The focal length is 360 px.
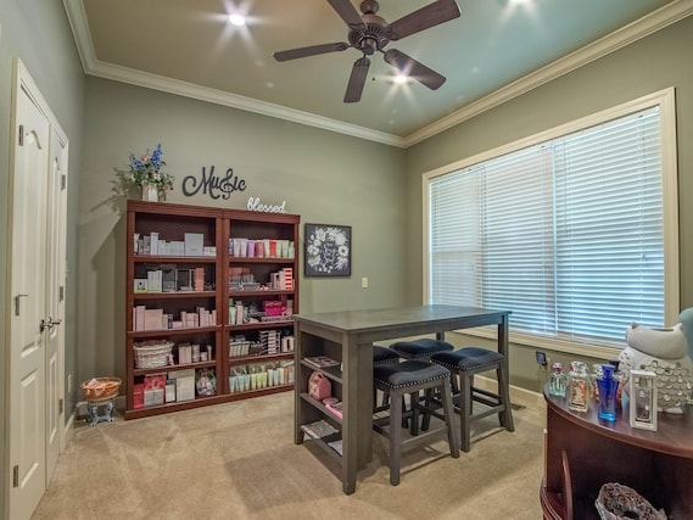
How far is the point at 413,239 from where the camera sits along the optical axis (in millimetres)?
5003

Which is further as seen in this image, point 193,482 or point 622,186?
point 622,186

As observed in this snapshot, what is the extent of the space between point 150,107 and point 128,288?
1.75m

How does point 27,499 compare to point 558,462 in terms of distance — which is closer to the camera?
point 558,462

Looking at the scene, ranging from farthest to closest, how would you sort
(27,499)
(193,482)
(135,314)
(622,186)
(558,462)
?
(135,314)
(622,186)
(193,482)
(27,499)
(558,462)

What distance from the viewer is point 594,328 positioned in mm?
2914

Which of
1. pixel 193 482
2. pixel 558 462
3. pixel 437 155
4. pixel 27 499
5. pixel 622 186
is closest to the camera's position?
pixel 558 462

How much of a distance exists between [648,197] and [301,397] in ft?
9.75

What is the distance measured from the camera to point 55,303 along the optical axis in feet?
8.00

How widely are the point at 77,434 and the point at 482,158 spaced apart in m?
4.43

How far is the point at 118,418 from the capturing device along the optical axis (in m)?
3.19

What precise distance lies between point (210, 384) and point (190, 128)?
2.55 m

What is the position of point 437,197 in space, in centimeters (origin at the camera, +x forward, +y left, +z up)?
(461, -118, 80)

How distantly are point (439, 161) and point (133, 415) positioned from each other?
417cm

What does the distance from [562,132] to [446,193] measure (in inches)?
59.7

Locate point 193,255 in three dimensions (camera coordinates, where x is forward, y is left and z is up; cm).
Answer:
(352, 145, 5)

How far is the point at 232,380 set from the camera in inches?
143

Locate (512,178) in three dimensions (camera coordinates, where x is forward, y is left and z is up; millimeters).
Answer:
(3634, -1697, 834)

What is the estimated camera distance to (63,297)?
2649 mm

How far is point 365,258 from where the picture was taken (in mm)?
4813

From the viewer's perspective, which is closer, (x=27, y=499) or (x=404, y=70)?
(x=27, y=499)

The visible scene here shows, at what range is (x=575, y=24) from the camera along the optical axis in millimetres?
2651

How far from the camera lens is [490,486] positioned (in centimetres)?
211
